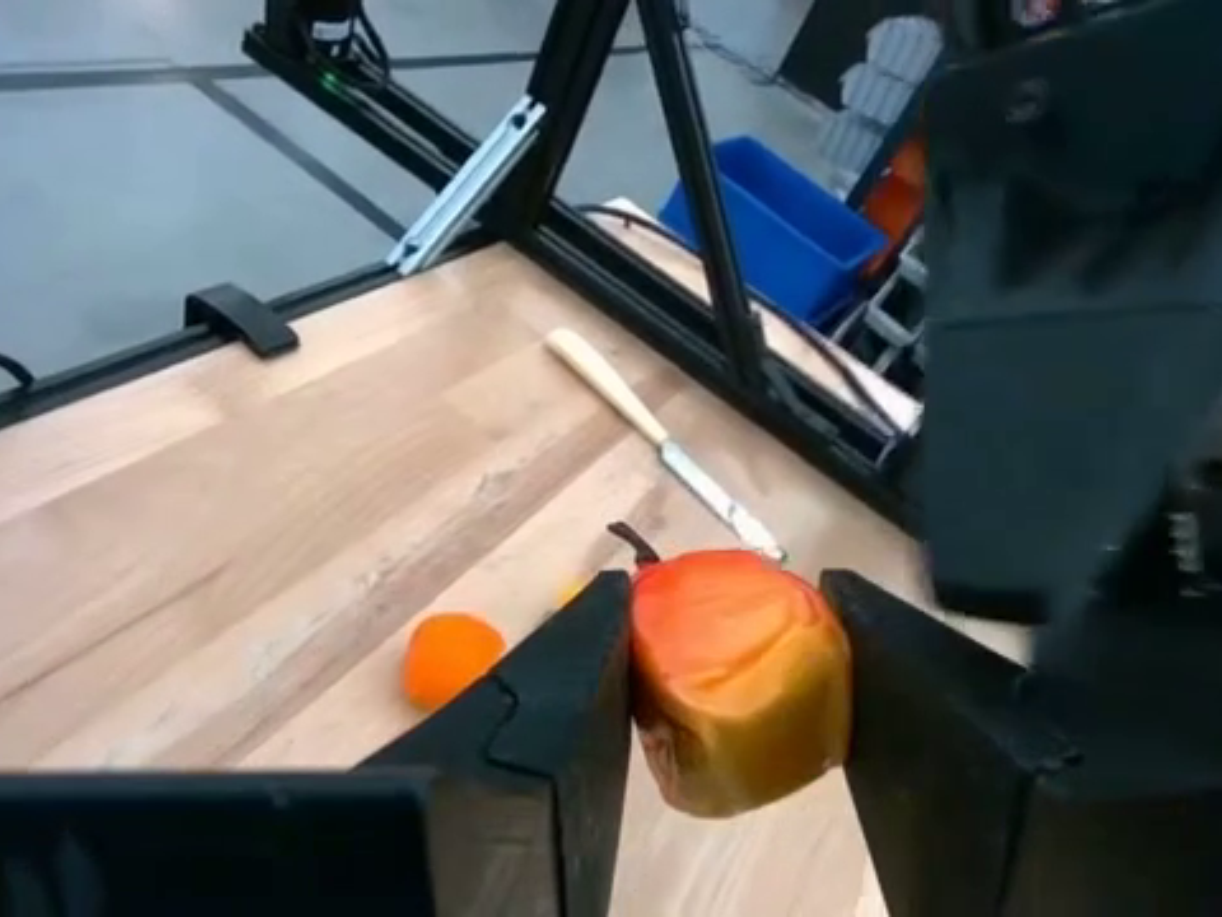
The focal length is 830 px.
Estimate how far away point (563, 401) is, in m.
0.527
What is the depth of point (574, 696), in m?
0.070
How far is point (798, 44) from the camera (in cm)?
417.4
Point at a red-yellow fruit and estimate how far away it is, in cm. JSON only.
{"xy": [734, 676], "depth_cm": 8.7}
